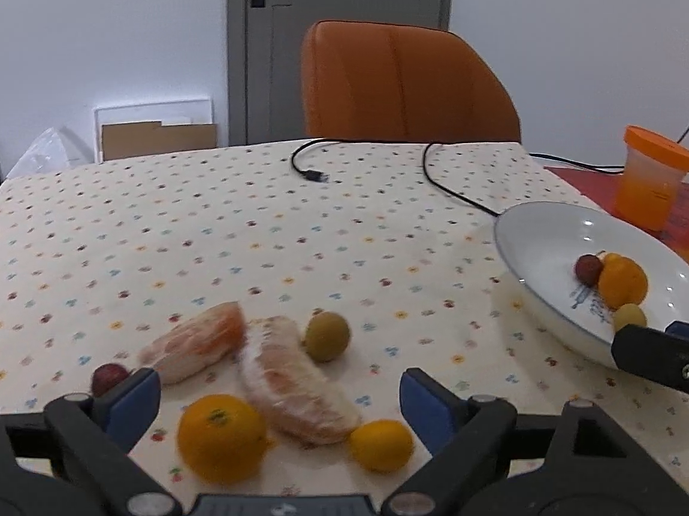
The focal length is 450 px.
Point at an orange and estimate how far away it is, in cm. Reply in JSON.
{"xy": [221, 435], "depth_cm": 16.8}
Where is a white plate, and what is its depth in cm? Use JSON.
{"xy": [541, 238], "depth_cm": 32.5}
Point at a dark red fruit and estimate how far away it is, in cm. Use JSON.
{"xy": [102, 376], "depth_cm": 20.1}
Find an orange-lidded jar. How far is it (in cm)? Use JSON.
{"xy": [658, 162], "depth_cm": 36.3}
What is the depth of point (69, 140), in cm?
150.1
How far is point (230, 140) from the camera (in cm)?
169.5
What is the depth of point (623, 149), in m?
0.831
